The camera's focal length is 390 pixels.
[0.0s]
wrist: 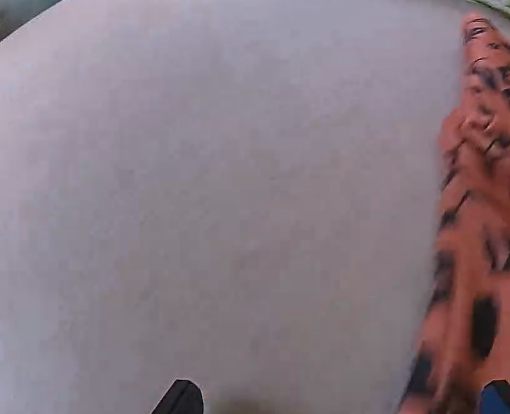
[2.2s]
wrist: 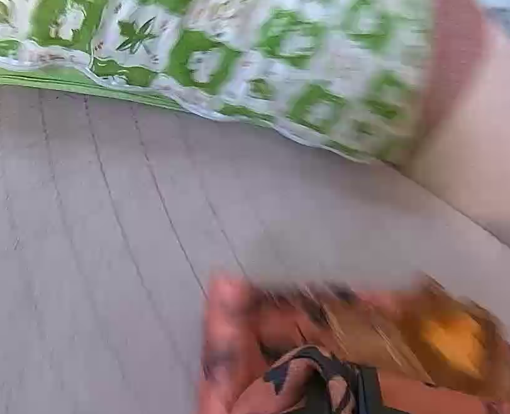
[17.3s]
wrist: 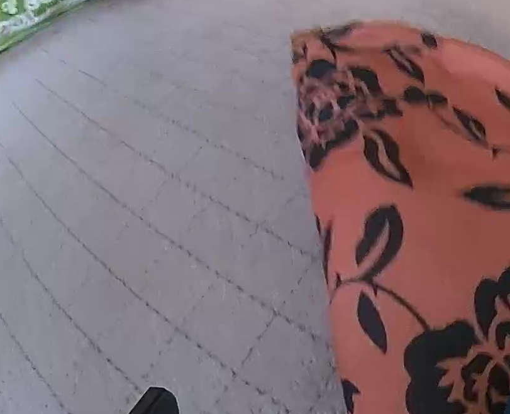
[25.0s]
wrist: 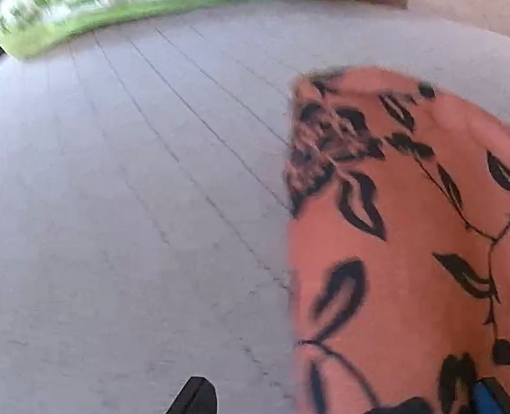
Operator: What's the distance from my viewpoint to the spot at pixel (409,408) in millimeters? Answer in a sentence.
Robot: In this image, the depth of the spot at pixel (409,408) is roughly 80 millimetres.
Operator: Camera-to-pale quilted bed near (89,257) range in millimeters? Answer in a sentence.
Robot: The estimated depth of the pale quilted bed near (89,257) from the camera is 207 millimetres.
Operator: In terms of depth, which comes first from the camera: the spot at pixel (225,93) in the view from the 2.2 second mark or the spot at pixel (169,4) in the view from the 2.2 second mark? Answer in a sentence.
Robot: When the spot at pixel (225,93) in the view from the 2.2 second mark and the spot at pixel (169,4) in the view from the 2.2 second mark are compared by distance to the camera, the closer is the spot at pixel (169,4) in the view from the 2.2 second mark.
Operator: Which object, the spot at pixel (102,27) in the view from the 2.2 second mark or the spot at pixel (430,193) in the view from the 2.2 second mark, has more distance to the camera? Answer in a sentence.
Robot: When the spot at pixel (102,27) in the view from the 2.2 second mark and the spot at pixel (430,193) in the view from the 2.2 second mark are compared by camera distance, the farther is the spot at pixel (430,193) in the view from the 2.2 second mark.
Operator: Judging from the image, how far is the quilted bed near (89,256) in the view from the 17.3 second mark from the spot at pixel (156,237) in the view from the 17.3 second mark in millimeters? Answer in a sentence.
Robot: Measured point to point, the quilted bed near (89,256) in the view from the 17.3 second mark and the spot at pixel (156,237) in the view from the 17.3 second mark are 43 millimetres apart.
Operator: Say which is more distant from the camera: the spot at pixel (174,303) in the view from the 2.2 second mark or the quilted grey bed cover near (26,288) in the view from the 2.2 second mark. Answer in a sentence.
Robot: Of the spot at pixel (174,303) in the view from the 2.2 second mark and the quilted grey bed cover near (26,288) in the view from the 2.2 second mark, the more distant from the viewpoint is the spot at pixel (174,303) in the view from the 2.2 second mark.
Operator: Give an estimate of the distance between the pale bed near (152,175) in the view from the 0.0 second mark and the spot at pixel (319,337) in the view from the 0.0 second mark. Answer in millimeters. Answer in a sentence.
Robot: The actual distance between the pale bed near (152,175) in the view from the 0.0 second mark and the spot at pixel (319,337) in the view from the 0.0 second mark is close to 125 millimetres.
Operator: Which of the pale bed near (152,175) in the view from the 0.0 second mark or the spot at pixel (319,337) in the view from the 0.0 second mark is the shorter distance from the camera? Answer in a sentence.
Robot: Of the pale bed near (152,175) in the view from the 0.0 second mark and the spot at pixel (319,337) in the view from the 0.0 second mark, the one in front from the camera's view is the spot at pixel (319,337) in the view from the 0.0 second mark.
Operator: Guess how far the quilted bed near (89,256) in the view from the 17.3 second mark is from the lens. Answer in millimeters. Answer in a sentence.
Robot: The distance from the camera to the quilted bed near (89,256) in the view from the 17.3 second mark is 210 millimetres.
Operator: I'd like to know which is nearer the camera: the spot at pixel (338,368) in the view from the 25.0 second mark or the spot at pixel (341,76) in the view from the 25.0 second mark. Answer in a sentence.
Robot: When the spot at pixel (338,368) in the view from the 25.0 second mark and the spot at pixel (341,76) in the view from the 25.0 second mark are compared by distance to the camera, the closer is the spot at pixel (338,368) in the view from the 25.0 second mark.
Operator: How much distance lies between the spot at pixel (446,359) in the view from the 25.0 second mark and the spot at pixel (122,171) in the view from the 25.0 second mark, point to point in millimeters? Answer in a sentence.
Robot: distance from the spot at pixel (446,359) in the view from the 25.0 second mark to the spot at pixel (122,171) in the view from the 25.0 second mark is roughly 230 millimetres
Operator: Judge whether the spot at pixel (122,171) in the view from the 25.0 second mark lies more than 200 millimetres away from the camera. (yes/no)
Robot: Yes
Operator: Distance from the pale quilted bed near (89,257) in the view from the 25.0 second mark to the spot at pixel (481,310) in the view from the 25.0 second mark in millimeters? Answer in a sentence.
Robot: Taking depth into account, the spot at pixel (481,310) in the view from the 25.0 second mark and the pale quilted bed near (89,257) in the view from the 25.0 second mark are 197 millimetres apart.
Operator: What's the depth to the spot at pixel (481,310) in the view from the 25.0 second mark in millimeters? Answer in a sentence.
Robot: The estimated depth of the spot at pixel (481,310) in the view from the 25.0 second mark from the camera is 108 millimetres.
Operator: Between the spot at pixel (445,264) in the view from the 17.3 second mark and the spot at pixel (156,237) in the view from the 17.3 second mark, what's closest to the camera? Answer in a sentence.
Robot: Between the spot at pixel (156,237) in the view from the 17.3 second mark and the spot at pixel (445,264) in the view from the 17.3 second mark, the nearer to the camera turns out to be the spot at pixel (445,264) in the view from the 17.3 second mark.
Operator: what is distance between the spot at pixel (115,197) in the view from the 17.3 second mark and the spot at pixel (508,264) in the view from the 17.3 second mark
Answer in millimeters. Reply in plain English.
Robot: Straight-line distance, the spot at pixel (115,197) in the view from the 17.3 second mark to the spot at pixel (508,264) in the view from the 17.3 second mark: 217 millimetres.
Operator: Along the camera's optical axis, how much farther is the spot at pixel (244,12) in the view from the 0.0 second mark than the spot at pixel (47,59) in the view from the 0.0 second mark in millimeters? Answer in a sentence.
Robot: The depth gap between the spot at pixel (47,59) in the view from the 0.0 second mark and the farther spot at pixel (244,12) in the view from the 0.0 second mark is 54 millimetres.
